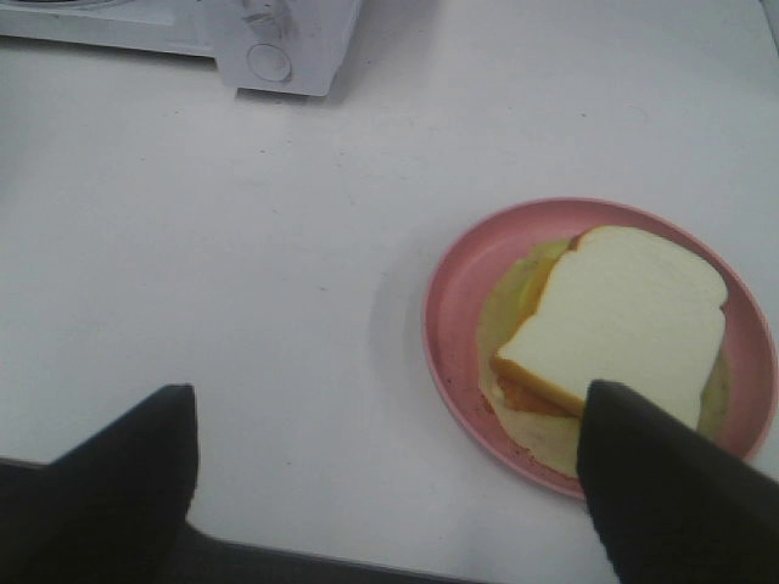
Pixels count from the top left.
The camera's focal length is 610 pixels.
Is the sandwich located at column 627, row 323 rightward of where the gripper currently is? yes
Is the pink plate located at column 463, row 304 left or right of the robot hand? right
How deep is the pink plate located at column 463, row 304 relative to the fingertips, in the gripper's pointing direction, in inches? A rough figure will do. 11
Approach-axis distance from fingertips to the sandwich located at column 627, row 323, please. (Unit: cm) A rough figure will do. 21
